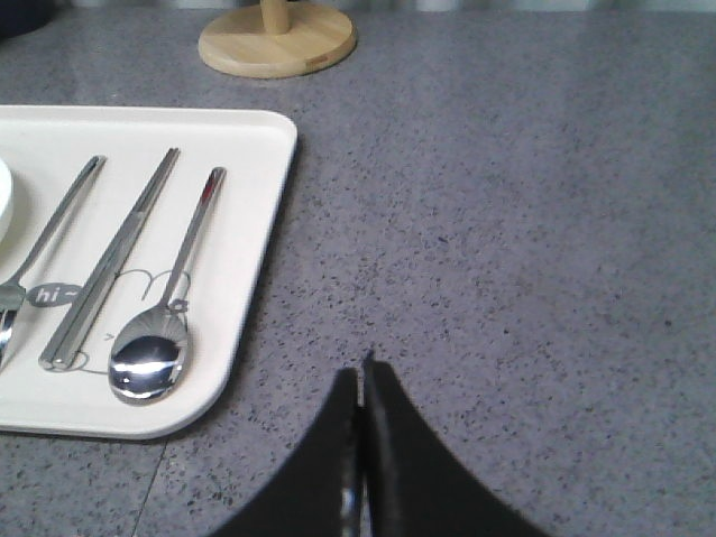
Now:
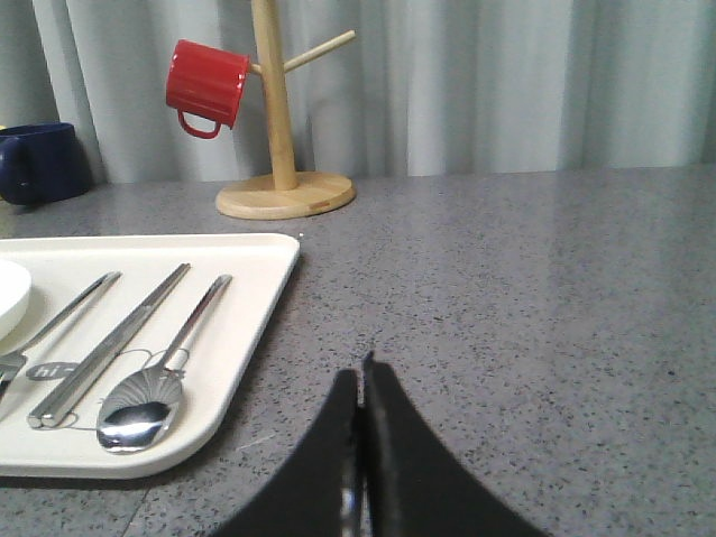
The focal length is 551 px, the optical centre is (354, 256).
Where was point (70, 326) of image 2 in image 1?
[62, 234]
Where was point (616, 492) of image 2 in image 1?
[596, 465]
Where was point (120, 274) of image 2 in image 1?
[105, 159]
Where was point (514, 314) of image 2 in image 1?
[521, 236]
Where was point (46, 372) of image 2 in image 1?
[47, 296]
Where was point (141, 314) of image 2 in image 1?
[136, 223]
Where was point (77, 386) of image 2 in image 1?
[83, 320]
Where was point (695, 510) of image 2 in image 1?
[664, 488]
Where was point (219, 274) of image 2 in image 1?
[212, 167]
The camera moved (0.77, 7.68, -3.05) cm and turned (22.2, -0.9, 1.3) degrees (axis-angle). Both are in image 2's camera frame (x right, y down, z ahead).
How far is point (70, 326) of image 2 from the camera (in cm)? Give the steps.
Same point in image 1: (62, 234)
Lens distortion: small
Corrected for the turn = (62, 234) rotated by (-22.2, 0.9, -1.3) degrees = (57, 462)
Parallax in y = 462 - 326 = 136 px
Pixels from centre = 462 - 256 = 206 px
Depth = (focal length * move down - pixels from centre * move ahead) / parallax = (551 * 7.68 - 206 * (-3.05)) / 136 = (4231.68 - (-628.3)) / 136 = 4859.98 / 136 = 35.7 cm
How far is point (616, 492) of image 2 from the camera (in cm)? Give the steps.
Same point in image 1: (596, 465)
Lens distortion: small
Corrected for the turn = (596, 465) rotated by (-22.2, 0.9, -1.3) degrees = (684, 765)
Parallax in y = 765 - 492 = 273 px
Pixels from centre = 765 - 256 = 509 px
Depth = (focal length * move down - pixels from centre * move ahead) / parallax = (551 * 7.68 - 509 * (-3.05)) / 273 = (4231.68 - (-1552.45)) / 273 = 5784.13 / 273 = 21.2 cm
